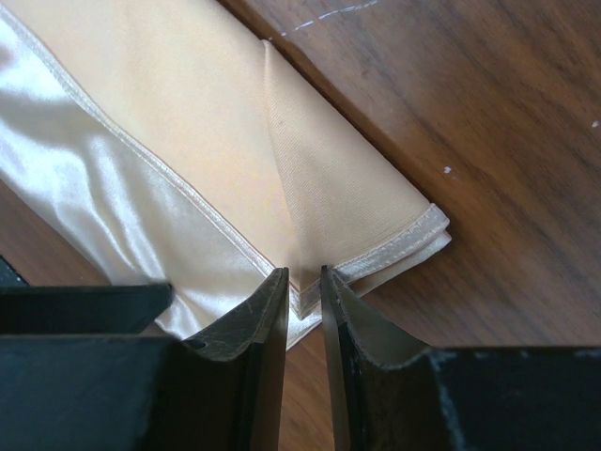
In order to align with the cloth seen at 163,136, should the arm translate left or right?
My answer: left.
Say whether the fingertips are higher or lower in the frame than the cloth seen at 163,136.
The fingertips are lower in the frame.
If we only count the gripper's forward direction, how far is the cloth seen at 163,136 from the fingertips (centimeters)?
Still 5.0 centimeters.
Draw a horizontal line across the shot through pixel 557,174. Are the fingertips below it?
Yes.
